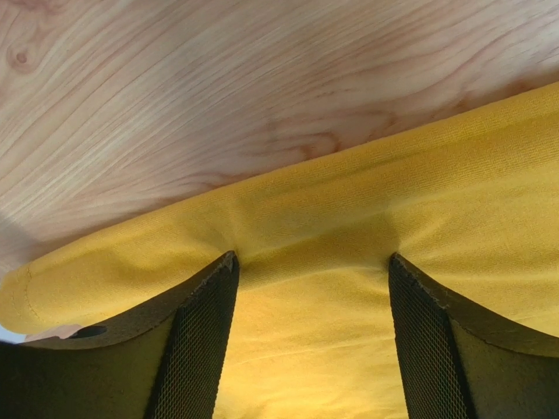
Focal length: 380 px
The estimated depth of the spot at pixel (507, 107) from the camera is 99 millimeters.
Of the two, the spot at pixel (212, 169) and the spot at pixel (92, 345), the one nearest the camera is the spot at pixel (92, 345).
The Euclidean distance from the spot at pixel (92, 345) to the spot at pixel (35, 138) measures 106 millimeters.
A straight line from the spot at pixel (126, 298) to the spot at pixel (301, 302) would be 78 millimeters long.
When the spot at pixel (301, 302) and the spot at pixel (35, 138) are compared by camera distance, the farther is the spot at pixel (301, 302).
The spot at pixel (181, 168) and the spot at pixel (212, 169) are 11 millimeters apart.
Of the two, the spot at pixel (181, 168) and the spot at pixel (126, 298), the one nearest the camera is the spot at pixel (181, 168).
